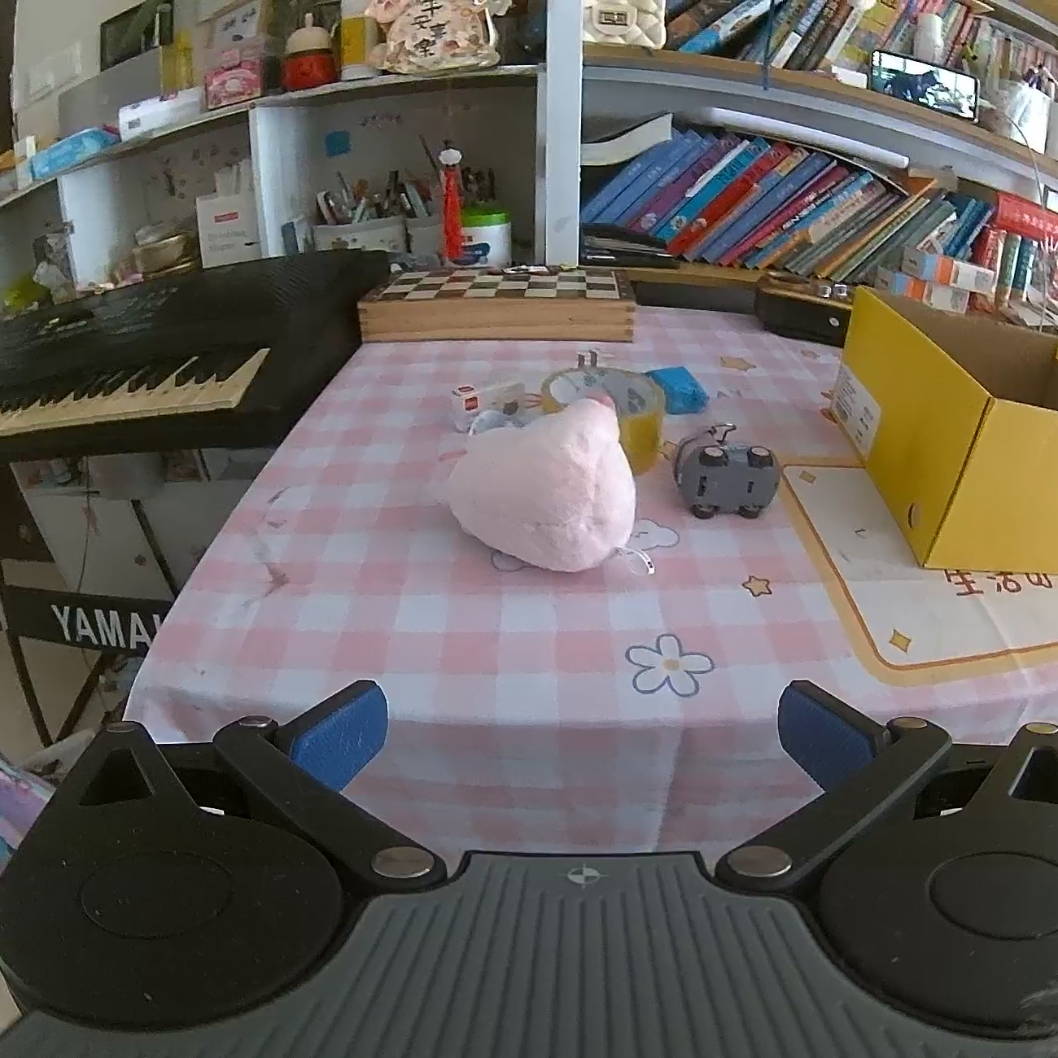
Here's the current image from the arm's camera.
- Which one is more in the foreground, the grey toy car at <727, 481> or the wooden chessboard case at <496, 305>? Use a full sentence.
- Out of the grey toy car at <727, 481> and the wooden chessboard case at <496, 305>, closest to the camera is the grey toy car.
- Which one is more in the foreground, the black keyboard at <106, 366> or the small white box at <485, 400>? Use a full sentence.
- Out of the black keyboard at <106, 366> and the small white box at <485, 400>, closest to the camera is the small white box.
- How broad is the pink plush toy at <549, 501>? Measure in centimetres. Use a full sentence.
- Edge to edge, the pink plush toy at <549, 501> spans 9.4 cm.
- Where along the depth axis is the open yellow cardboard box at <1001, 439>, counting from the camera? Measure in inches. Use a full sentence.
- The open yellow cardboard box at <1001, 439> is at a depth of 10.7 in.
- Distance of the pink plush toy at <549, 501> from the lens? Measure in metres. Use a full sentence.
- From the lens, the pink plush toy at <549, 501> is about 0.284 m away.
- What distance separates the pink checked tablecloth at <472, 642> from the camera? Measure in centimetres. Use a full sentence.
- In this image, the depth of the pink checked tablecloth at <472, 642> is roughly 28.3 cm.
